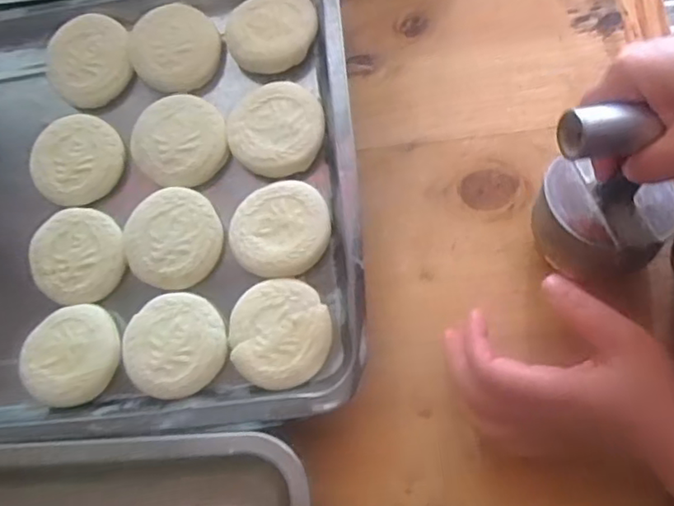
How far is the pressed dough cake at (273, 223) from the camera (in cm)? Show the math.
Endpoints: (228, 229), (331, 229)
True size ≈ 7.1 cm
Apparent size = 331 - 228 = 103 px
Focal length ≈ 610 px
Distance = focal length · true size / apparent size = 610 · 7.1 / 103 = 42.0 cm
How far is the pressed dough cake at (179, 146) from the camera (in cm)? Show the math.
Endpoints: (129, 144), (227, 144)
True size ≈ 7.2 cm
Apparent size = 227 - 129 = 98 px
Distance = focal length · true size / apparent size = 610 · 7.2 / 98 = 44.8 cm
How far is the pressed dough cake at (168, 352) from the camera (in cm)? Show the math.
Endpoints: (174, 292), (174, 399)
True size ≈ 7.2 cm
Apparent size = 399 - 292 = 107 px
Distance = focal length · true size / apparent size = 610 · 7.2 / 107 = 41.0 cm
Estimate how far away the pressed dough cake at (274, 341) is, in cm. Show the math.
Endpoints: (281, 278), (281, 390)
True size ≈ 7.5 cm
Apparent size = 390 - 278 = 112 px
Distance = focal length · true size / apparent size = 610 · 7.5 / 112 = 40.8 cm
